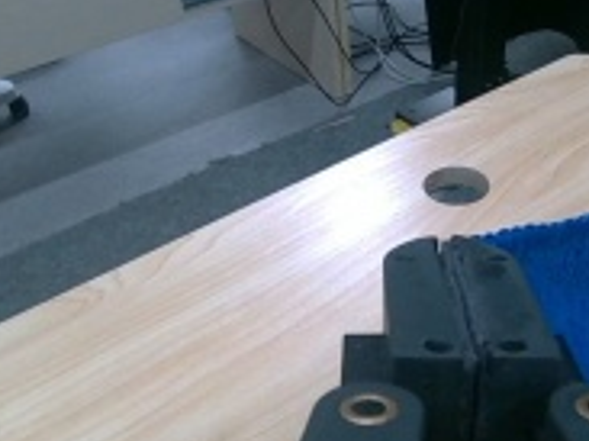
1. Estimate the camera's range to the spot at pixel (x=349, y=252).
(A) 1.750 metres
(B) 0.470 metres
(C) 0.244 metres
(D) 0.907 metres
(B) 0.470 metres
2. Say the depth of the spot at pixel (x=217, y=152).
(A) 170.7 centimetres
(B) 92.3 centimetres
(A) 170.7 centimetres
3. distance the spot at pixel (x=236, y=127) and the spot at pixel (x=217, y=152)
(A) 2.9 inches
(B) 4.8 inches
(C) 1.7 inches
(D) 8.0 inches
(B) 4.8 inches
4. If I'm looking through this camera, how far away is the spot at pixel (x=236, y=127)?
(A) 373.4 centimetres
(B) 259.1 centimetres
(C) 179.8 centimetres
(C) 179.8 centimetres
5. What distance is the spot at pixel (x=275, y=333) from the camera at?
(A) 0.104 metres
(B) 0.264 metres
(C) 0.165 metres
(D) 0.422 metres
(D) 0.422 metres
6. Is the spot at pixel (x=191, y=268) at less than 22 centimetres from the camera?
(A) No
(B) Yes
(A) No
